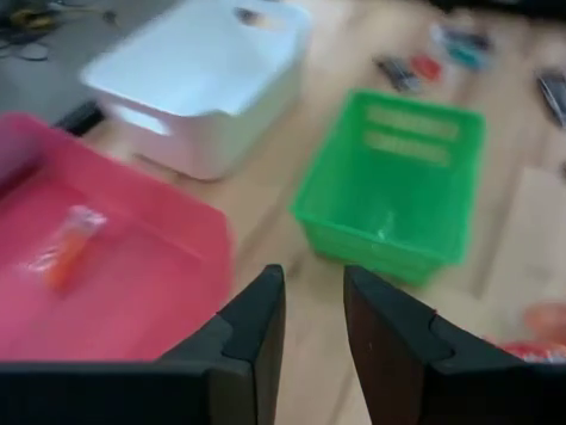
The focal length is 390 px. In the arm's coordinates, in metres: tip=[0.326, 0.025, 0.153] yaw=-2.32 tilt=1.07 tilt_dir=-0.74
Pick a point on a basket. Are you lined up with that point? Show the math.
Basket: pixel (384, 204)
Going straight down, the gripper lands at: (301, 421)
Error right in the picture ~ 0.076 m
Error up in the picture ~ 0.164 m
Picture right, in the arm's axes = (cos(yaw), sin(yaw)) = (cos(-2.32), sin(-2.32)) = (-0.681, -0.732)
Picture up, in the arm's axes = (-sin(yaw), cos(yaw)) = (0.732, -0.681)
Move = error right * picture right + error up * picture up = 0.076 * (-0.681, -0.732) + 0.164 * (0.732, -0.681) = (0.068, -0.167) m
Goal = tip + move = (0.326, 0.025) + (0.068, -0.167) = (0.394, -0.142) m
Distance to move = sqrt(0.068**2 + (-0.167)**2) = 0.180 m
Lined up (within 0.02 m)? 0.180 >= 0.02, so no
